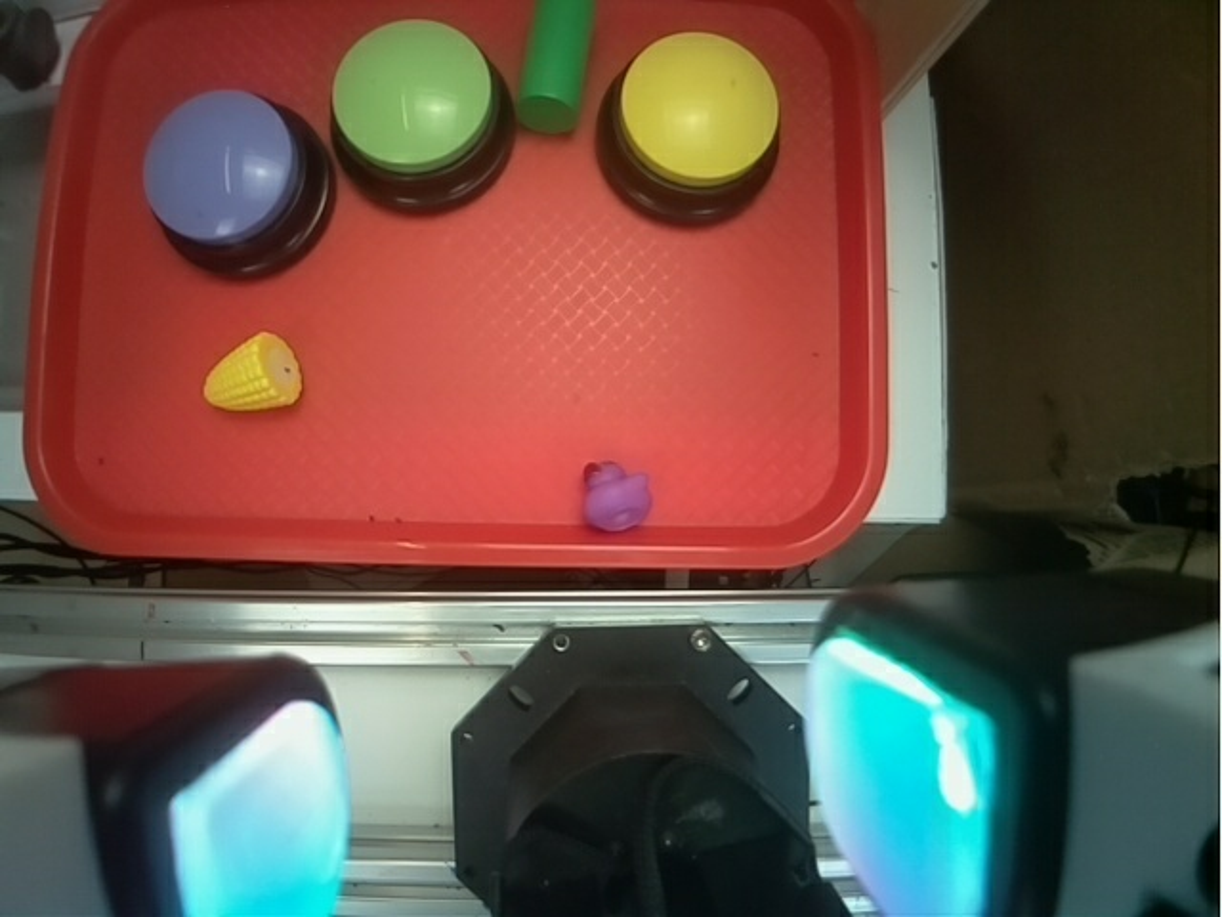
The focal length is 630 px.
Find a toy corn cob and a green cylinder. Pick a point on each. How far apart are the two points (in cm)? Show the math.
Toy corn cob: pixel (252, 371), depth ≈ 26.2 cm
Green cylinder: pixel (560, 69), depth ≈ 27.1 cm
Gap in the image plane ≈ 18.7 cm
Depth gap = 27.1 − 26.2 = 0.9 cm
Total distance = √(gap in the image plane² + depth gap²) = √(18.7² + 0.9²) = 18.7 cm
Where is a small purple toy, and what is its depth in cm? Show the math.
Pixel: (615, 497)
Edges: (583, 496), (652, 496)
Size in the image = 652 − 583 = 69 px
Real size ≈ 3.0 cm
Depth = focal length × real size / size in the image = 630 × 3.0 / 69 = 27.4 cm
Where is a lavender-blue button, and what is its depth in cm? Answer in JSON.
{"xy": [230, 170], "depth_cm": 25.7}
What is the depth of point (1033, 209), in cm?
27.6
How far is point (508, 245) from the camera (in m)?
0.295
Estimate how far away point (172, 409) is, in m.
0.288
